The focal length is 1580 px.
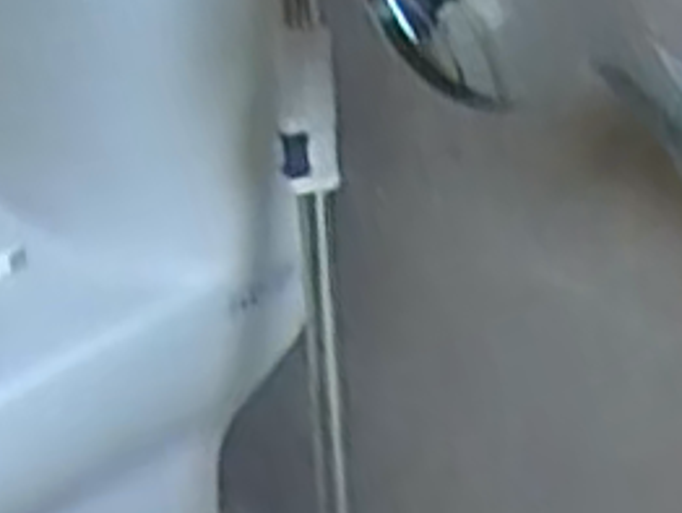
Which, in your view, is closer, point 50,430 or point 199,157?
point 50,430

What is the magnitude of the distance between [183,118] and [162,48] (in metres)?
0.057

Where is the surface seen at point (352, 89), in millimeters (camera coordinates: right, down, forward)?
(6, -84, 804)

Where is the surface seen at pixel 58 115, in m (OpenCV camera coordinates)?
(-0.168, -0.084, 0.932)

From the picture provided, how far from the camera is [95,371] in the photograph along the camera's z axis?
2.565ft

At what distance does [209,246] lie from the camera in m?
0.820

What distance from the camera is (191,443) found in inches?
36.08

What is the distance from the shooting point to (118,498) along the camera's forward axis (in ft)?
2.912

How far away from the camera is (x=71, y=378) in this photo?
2.534 ft

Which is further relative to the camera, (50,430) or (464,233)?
(464,233)

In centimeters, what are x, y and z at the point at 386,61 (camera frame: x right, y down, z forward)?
(2.2, -9.5, 77.2)

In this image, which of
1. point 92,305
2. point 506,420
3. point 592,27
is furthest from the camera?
point 506,420

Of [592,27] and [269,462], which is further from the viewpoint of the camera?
[269,462]

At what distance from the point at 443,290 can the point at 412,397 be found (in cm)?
10.7

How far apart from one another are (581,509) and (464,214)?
0.773 feet

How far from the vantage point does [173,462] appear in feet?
2.987

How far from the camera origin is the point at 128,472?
0.878 m

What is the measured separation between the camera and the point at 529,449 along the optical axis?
3.285 ft

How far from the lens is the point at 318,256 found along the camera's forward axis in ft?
2.487

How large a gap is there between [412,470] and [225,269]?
0.278 meters

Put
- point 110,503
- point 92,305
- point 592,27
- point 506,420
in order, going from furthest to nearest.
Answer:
point 506,420 → point 110,503 → point 92,305 → point 592,27

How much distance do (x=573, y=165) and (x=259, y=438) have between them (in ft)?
1.111

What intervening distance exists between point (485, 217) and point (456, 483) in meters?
0.239
